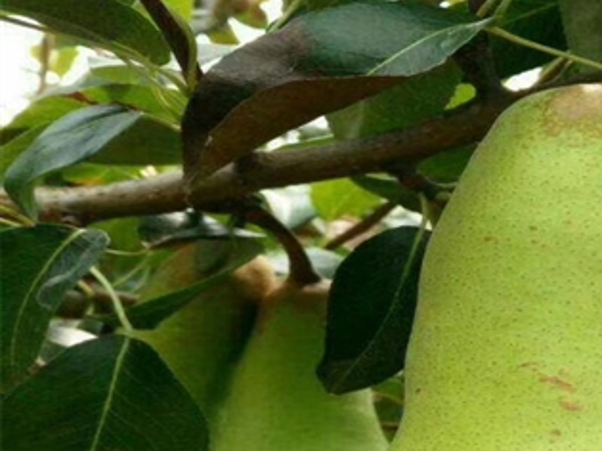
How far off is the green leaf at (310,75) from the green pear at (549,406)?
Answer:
9.3 cm
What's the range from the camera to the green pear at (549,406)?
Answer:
41.0 cm
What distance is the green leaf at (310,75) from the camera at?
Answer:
43.0 cm
